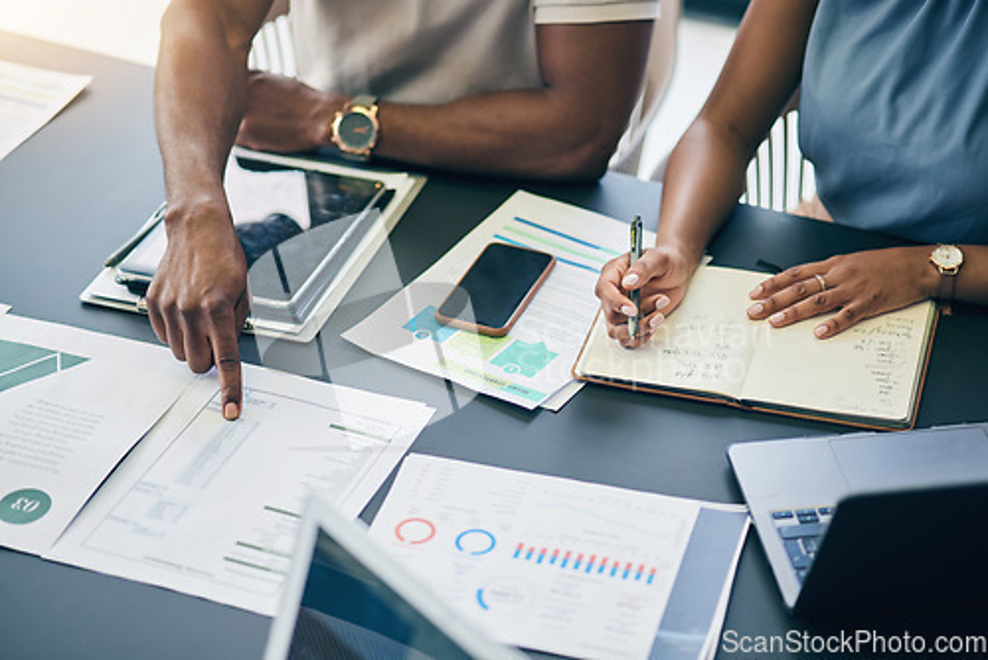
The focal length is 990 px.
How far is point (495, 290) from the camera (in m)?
1.229
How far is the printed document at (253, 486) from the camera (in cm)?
99.5
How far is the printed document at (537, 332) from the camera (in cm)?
119.5
